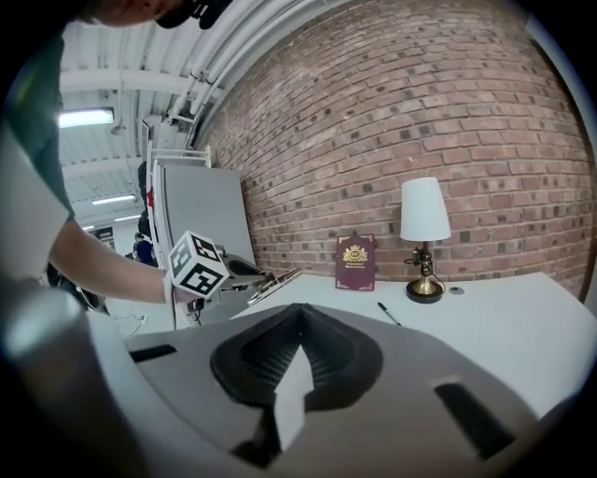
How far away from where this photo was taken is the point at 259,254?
3.495ft

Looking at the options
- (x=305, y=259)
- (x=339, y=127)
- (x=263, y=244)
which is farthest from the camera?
(x=263, y=244)

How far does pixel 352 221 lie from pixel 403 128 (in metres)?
0.442

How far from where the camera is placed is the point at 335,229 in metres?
0.657

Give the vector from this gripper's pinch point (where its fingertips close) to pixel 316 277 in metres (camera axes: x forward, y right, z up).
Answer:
(0.630, 0.096, -0.173)

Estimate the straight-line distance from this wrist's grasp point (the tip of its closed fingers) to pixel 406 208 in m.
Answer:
0.433

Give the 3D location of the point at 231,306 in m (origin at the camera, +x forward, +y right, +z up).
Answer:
(0.803, -0.442, -0.460)

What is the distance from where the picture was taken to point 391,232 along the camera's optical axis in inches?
20.05

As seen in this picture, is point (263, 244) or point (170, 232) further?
point (263, 244)

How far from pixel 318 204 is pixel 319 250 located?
0.237 metres

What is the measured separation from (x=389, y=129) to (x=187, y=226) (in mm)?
1055

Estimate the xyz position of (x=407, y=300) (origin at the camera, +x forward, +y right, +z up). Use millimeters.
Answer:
(383, 361, -218)

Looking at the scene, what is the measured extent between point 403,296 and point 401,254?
0.171 m

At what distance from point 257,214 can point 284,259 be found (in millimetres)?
377

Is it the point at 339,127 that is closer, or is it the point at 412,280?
the point at 412,280

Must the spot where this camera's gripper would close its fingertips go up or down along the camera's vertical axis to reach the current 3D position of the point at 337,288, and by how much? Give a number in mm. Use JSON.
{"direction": "down", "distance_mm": 163}

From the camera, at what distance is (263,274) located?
0.326 m

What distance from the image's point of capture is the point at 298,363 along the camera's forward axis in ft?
0.857

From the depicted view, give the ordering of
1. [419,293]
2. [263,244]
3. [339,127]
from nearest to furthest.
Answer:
[419,293]
[339,127]
[263,244]

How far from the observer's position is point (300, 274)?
0.843 m

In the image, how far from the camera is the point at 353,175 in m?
0.556

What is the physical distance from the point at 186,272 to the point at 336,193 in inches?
24.01

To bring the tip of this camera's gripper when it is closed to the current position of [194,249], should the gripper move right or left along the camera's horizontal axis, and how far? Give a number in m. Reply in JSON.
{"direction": "left", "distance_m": 0.146}

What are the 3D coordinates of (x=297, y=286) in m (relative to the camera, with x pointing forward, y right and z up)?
(0.678, -0.015, -0.251)

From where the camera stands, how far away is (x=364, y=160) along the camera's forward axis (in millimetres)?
512

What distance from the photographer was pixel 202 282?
7.35 inches
